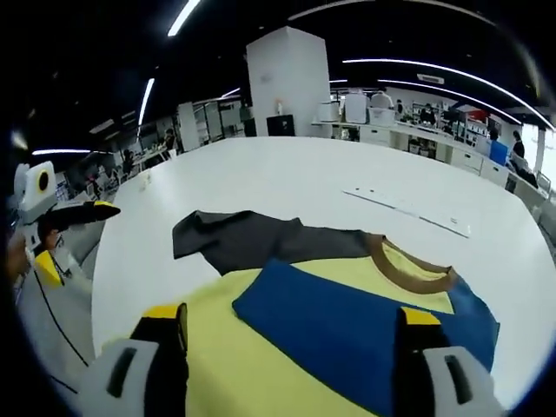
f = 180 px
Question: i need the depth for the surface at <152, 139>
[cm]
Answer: 432.4 cm

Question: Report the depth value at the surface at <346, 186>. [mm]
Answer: 420 mm

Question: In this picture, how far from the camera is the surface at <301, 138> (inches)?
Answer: 43.1 in

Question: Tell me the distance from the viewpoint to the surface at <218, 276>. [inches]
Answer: 9.0 in

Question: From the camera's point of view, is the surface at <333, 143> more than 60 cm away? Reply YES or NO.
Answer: YES

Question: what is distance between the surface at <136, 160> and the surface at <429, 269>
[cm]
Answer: 602.8 cm

